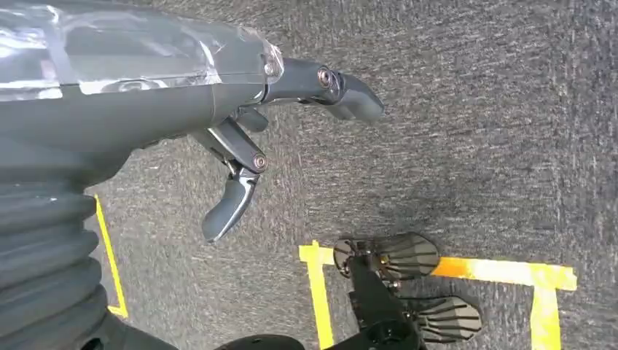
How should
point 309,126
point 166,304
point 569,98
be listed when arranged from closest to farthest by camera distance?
point 569,98
point 309,126
point 166,304

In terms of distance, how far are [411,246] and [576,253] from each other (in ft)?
0.757

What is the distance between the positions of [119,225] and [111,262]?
147 mm

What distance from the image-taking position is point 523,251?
47.4 cm

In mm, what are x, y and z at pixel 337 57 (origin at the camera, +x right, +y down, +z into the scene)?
(43, -216, 567)

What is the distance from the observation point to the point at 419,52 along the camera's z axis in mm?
505

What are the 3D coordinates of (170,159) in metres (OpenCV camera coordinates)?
(-0.363, -0.044, 0.787)

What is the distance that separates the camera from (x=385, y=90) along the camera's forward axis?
537mm

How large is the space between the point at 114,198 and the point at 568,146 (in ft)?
3.525

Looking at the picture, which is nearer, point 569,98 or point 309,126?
point 569,98

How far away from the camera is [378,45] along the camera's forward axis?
0.532 m

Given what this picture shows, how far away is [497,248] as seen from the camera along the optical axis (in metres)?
0.490

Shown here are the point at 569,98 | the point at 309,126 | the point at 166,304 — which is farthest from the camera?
the point at 166,304

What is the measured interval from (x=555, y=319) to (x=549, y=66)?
1.223ft

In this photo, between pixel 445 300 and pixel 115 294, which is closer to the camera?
pixel 445 300

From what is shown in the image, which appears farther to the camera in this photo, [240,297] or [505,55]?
[240,297]

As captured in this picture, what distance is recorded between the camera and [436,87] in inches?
19.73

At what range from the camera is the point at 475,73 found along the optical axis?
0.473 meters

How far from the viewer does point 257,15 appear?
0.628 metres

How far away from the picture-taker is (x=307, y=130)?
612mm

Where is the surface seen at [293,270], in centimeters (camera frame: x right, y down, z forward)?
(-4.4, 20.2, 67.1)

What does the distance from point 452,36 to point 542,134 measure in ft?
0.647

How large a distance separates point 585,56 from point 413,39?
0.230 m
